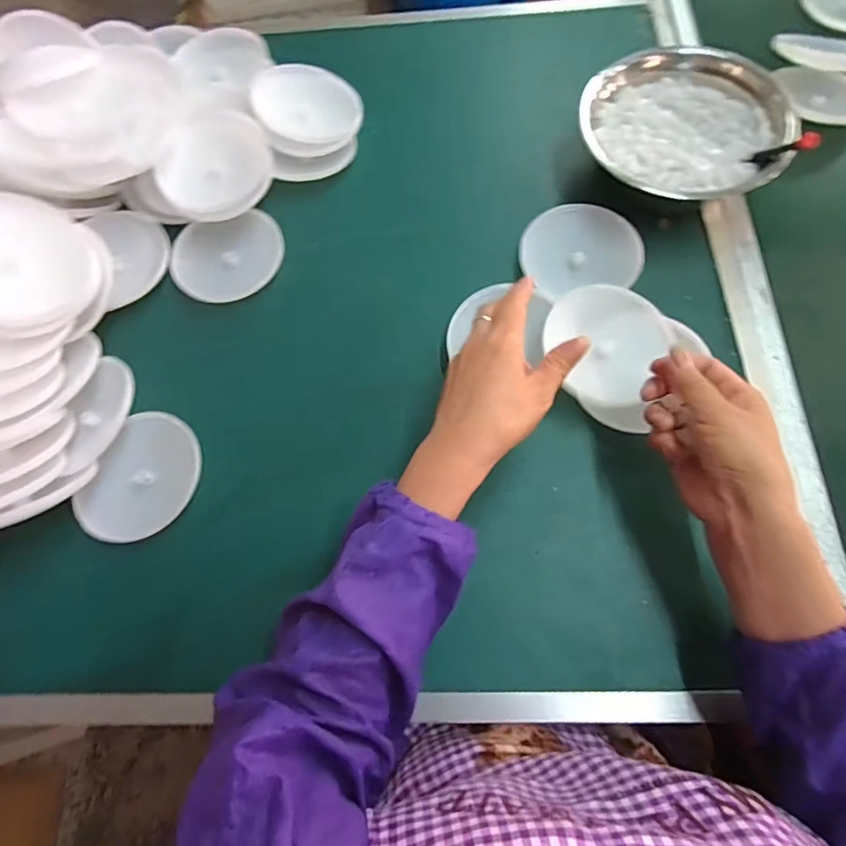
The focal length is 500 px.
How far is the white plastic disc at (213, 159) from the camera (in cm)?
50.7
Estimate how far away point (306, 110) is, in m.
0.535
